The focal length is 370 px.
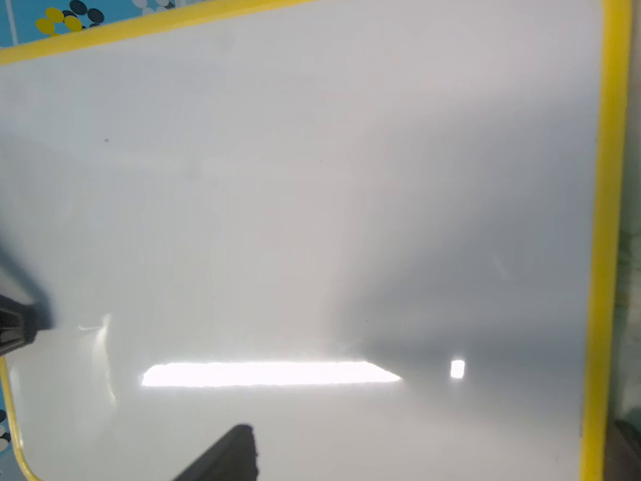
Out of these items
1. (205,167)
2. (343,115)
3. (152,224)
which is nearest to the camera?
(343,115)

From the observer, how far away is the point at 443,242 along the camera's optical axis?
0.335 feet

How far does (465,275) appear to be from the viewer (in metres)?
0.101

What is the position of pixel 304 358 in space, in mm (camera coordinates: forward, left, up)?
(141, 4, -41)

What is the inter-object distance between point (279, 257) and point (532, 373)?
0.296 feet

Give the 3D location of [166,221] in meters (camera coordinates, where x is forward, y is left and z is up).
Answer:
(0.167, 0.058, 0.007)

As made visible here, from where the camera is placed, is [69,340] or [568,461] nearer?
[568,461]

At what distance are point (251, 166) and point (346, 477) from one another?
0.113 metres

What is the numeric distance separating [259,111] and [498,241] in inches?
3.40

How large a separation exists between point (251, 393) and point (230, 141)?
0.092 metres

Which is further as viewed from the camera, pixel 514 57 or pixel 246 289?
pixel 246 289

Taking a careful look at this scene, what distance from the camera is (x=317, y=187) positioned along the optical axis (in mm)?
122

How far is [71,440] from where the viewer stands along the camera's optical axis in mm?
248

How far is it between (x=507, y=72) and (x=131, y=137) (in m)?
0.143

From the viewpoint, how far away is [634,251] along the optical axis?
0.070 m

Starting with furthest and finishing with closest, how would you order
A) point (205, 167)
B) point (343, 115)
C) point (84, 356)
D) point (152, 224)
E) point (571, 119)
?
1. point (84, 356)
2. point (152, 224)
3. point (205, 167)
4. point (343, 115)
5. point (571, 119)

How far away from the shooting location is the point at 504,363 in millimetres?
98

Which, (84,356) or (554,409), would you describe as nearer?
(554,409)

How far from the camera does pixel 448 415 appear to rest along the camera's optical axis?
0.113m

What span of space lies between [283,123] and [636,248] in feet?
0.349

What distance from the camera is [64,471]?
0.857 feet

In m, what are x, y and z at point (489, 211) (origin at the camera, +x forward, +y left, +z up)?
(0.092, -0.046, 0.008)

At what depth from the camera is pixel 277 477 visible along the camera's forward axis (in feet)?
0.523
